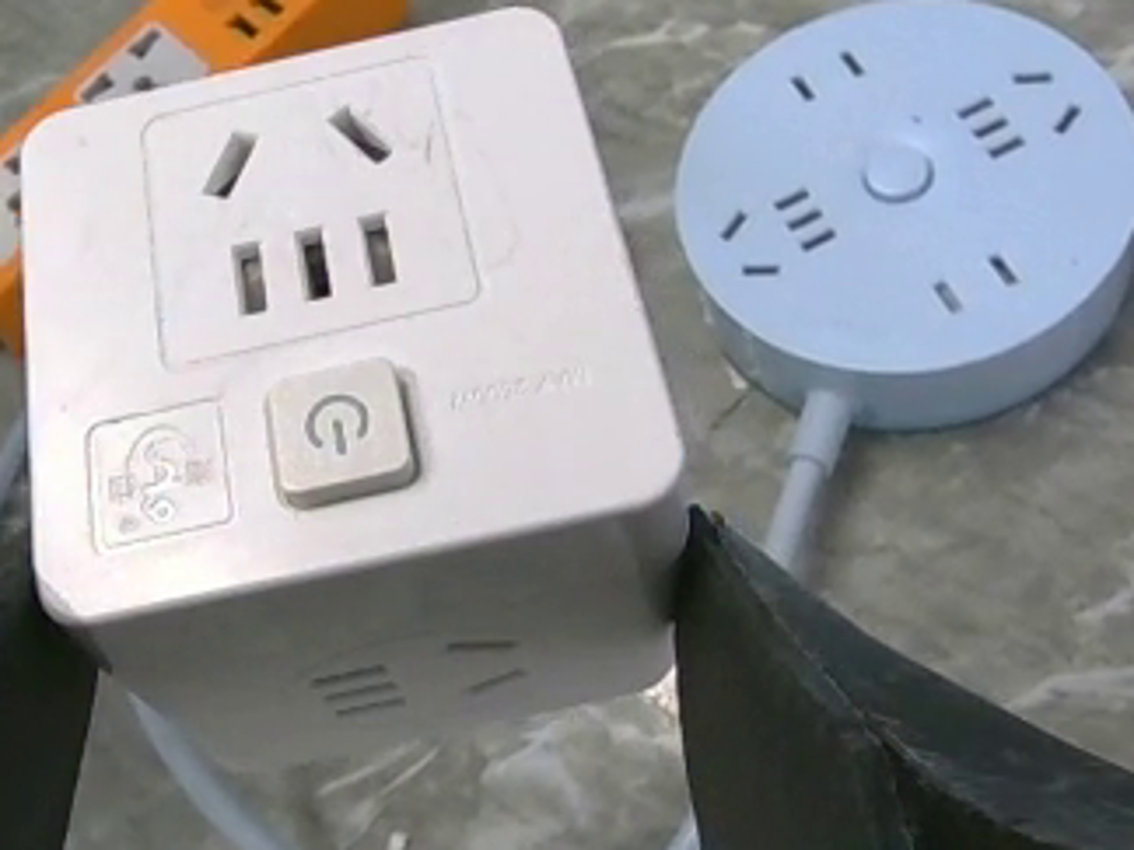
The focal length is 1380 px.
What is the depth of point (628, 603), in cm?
13.5
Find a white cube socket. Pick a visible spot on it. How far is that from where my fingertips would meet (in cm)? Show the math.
Where the fingertips would meet: at (382, 548), depth ≈ 14.9 cm
White cube socket: at (337, 348), depth ≈ 12.8 cm
Forward = object depth - fingertip depth = 12.8 - 14.9 = -2.1 cm
Right of the fingertips ≈ -0.3 cm
Down from the fingertips ≈ -2.1 cm
Distance = sqrt(forward^2 + right^2 + down^2) = sqrt((-2.1)^2 + (-0.3)^2 + (-2.1)^2) = 3.0 cm
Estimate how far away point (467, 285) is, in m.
0.130
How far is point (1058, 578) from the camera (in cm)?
28.6
